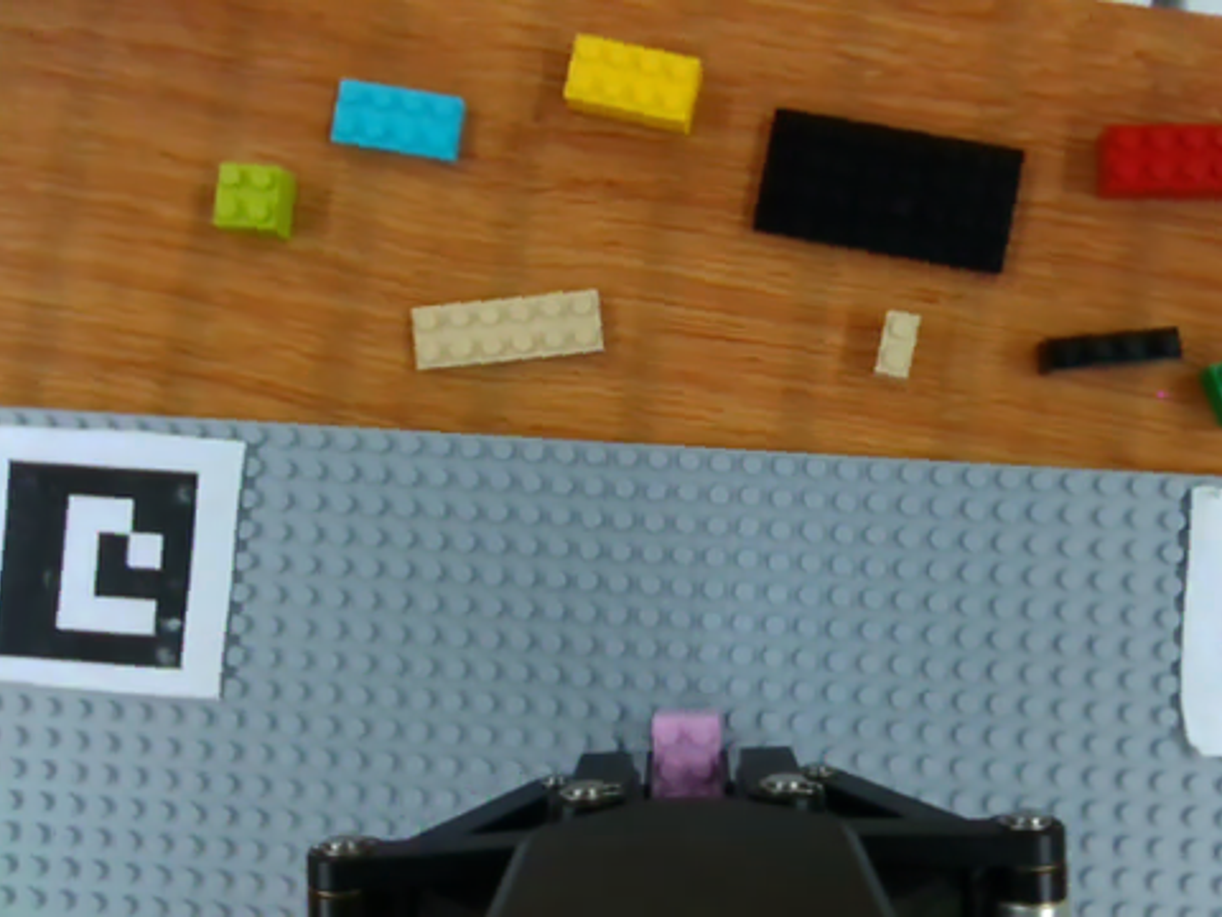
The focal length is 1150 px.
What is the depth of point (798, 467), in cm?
29.1
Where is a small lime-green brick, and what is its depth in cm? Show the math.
Position in the image: (258, 187)
Edges: (216, 193), (294, 204)
Span in the image = √((294 − 216)² + (204 − 193)²) = 79 px
True span ≈ 1.9 cm
Distance = focal length × true span / span in the image = 1150 × 1.9 / 79 = 27.7 cm
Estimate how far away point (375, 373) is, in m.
0.298
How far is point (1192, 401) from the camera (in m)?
0.289
